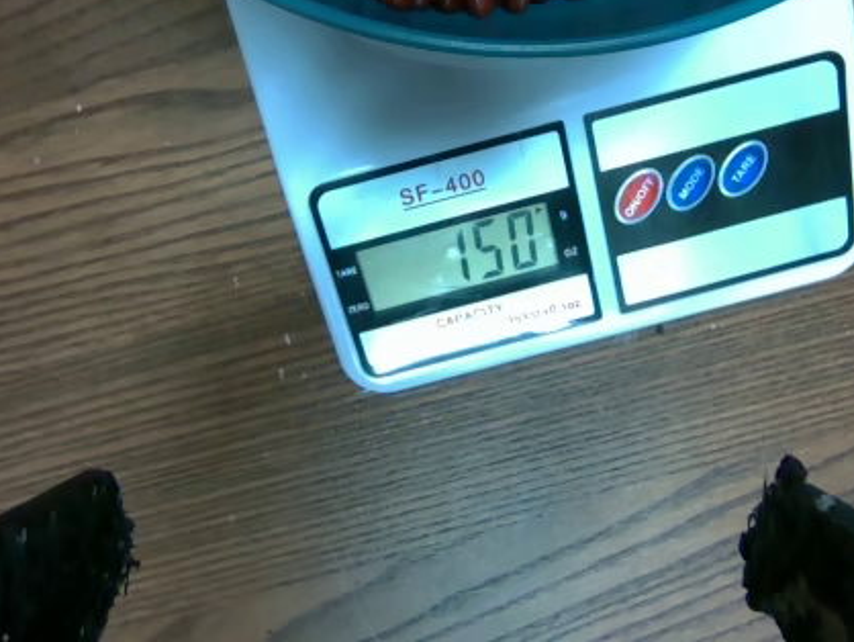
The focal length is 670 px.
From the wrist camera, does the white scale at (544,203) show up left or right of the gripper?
Right.
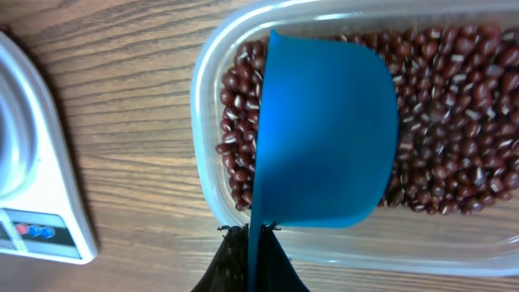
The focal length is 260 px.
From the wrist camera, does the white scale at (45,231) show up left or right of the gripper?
Left.
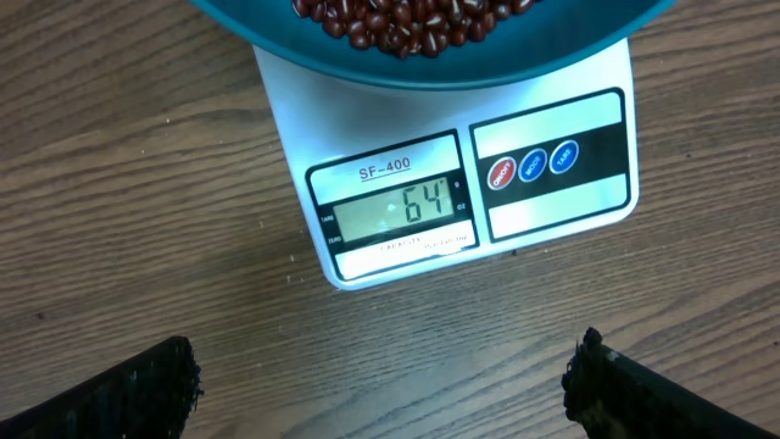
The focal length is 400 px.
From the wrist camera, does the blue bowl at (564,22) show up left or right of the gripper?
Right.
